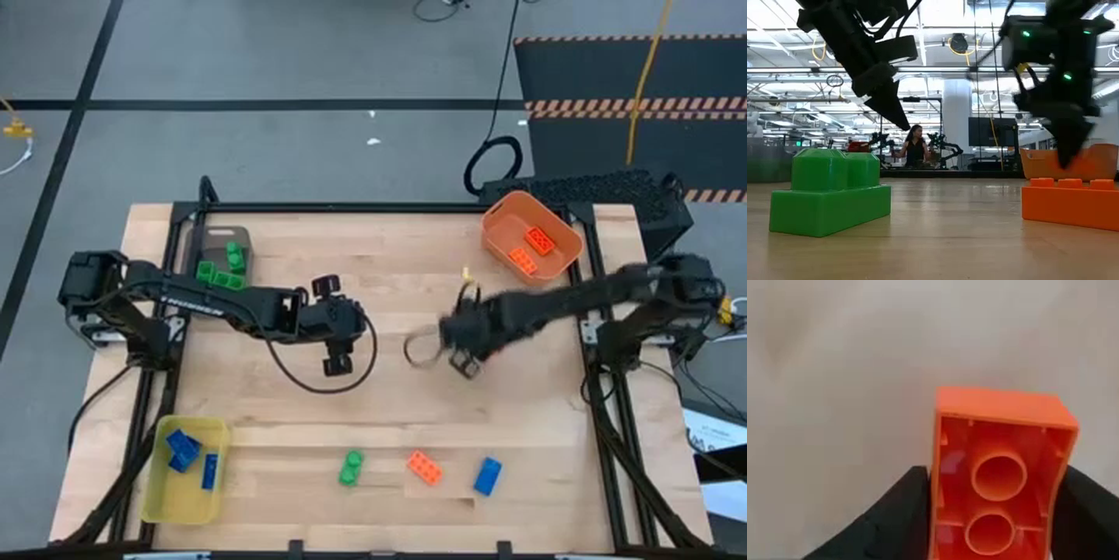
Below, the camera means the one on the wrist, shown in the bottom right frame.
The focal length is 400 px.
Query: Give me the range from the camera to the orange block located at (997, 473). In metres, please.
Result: 0.094 metres
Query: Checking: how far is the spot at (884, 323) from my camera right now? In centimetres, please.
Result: 12.7 centimetres
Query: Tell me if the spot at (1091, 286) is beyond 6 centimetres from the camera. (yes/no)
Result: yes
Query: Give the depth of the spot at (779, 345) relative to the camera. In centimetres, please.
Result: 12.3 centimetres
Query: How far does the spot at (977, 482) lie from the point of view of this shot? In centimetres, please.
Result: 9.2 centimetres
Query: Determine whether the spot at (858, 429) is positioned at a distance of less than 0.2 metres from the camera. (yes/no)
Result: yes
